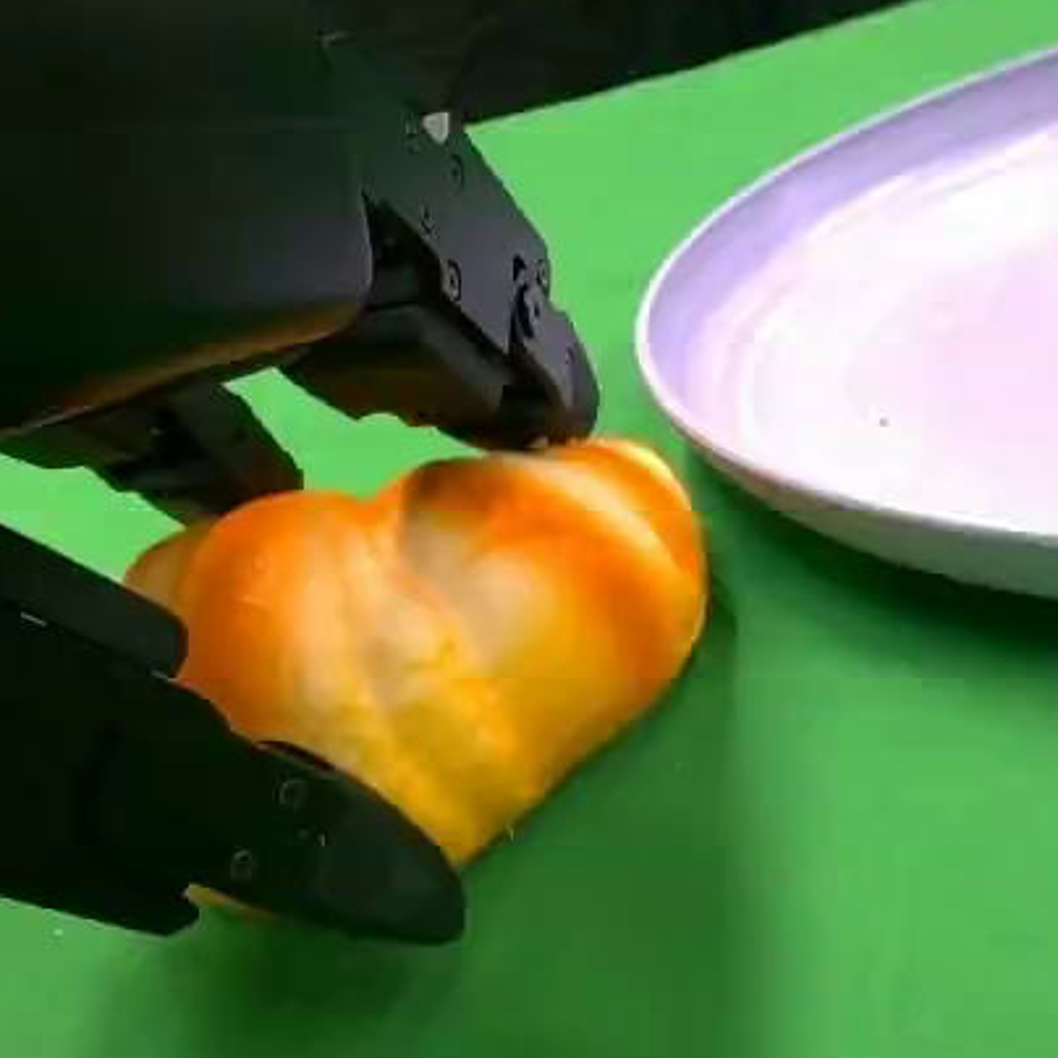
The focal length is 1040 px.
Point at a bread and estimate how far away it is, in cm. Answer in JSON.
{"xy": [443, 621], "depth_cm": 13.9}
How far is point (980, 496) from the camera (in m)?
0.164
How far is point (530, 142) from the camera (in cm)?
46.0
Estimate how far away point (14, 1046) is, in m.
0.156
